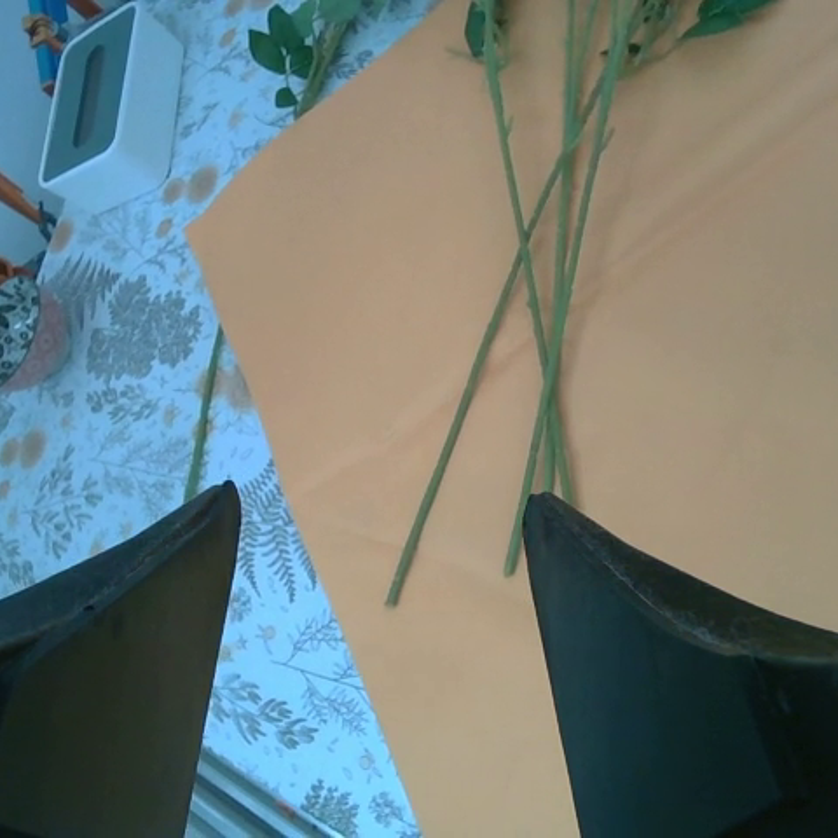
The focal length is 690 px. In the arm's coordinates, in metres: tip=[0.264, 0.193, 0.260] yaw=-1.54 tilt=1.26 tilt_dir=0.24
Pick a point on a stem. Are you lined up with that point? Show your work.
Stem: pixel (552, 178)
Spot straight below the gripper: (645, 588)
Error right in the picture ≈ -0.023 m
Error up in the picture ≈ 0.246 m
Picture right, in the arm's axes = (cos(yaw), sin(yaw)) = (cos(-1.54), sin(-1.54)) = (0.031, -1.000)
Picture up, in the arm's axes = (-sin(yaw), cos(yaw)) = (1.000, 0.031)
Move = error right × picture right + error up × picture up = -0.023 × (0.031, -1.000) + 0.246 × (1.000, 0.031) = (0.245, 0.031) m
Goal = tip + move = (0.264, 0.193) + (0.245, 0.031) = (0.509, 0.224) m
Distance to move = √(0.245² + 0.031²) = 0.247 m
Lined up (within 0.02 m)? 0.247 ≥ 0.02, so no
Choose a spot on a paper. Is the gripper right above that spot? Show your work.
Paper: pixel (755, 379)
Spot straight below the gripper: (645, 588)
Error right in the picture ≈ 0.066 m
Error up in the picture ≈ 0.099 m
Picture right, in the arm's axes = (cos(yaw), sin(yaw)) = (cos(-1.54), sin(-1.54)) = (0.031, -1.000)
Picture up, in the arm's axes = (-sin(yaw), cos(yaw)) = (1.000, 0.031)
Move = error right × picture right + error up × picture up = 0.066 × (0.031, -1.000) + 0.099 × (1.000, 0.031) = (0.101, -0.063) m
Goal = tip + move = (0.264, 0.193) + (0.101, -0.063) = (0.365, 0.130) m
Distance to move = √(0.101² + (-0.063)²) = 0.119 m
Lined up (within 0.02 m)? 0.119 ≥ 0.02, so no
